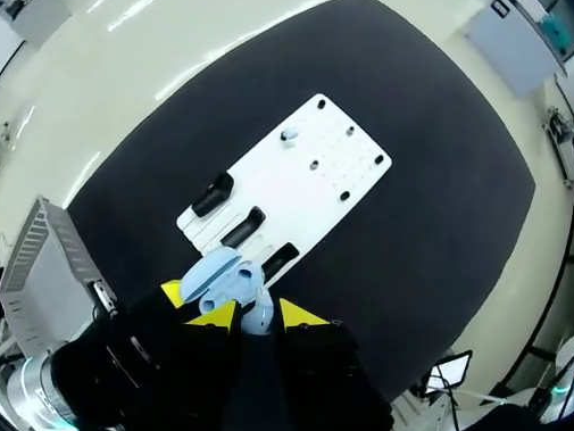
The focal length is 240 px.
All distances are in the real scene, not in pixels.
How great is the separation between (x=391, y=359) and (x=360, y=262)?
18.1 centimetres

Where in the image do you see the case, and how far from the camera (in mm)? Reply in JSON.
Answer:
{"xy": [215, 275], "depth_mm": 143}

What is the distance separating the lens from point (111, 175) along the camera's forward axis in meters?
0.330

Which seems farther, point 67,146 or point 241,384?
point 67,146

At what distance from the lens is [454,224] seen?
34.1cm

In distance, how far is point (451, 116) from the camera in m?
0.365

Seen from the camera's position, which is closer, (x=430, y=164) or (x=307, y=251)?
(x=307, y=251)

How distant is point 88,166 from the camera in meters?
0.328

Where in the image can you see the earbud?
(258, 315)

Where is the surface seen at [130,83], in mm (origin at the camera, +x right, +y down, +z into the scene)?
(-306, -268, 351)

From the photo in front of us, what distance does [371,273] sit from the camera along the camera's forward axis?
32.7 centimetres

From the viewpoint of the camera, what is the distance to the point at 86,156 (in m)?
0.330

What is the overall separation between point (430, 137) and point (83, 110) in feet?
2.286

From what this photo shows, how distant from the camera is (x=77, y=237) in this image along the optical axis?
31.0 centimetres

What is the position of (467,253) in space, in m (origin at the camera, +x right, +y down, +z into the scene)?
(0.326, 0.065, 0.337)

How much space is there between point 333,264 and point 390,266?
0.090m

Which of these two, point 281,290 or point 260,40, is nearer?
point 281,290

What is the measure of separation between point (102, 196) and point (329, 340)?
42.0 centimetres

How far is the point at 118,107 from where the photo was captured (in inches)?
13.53
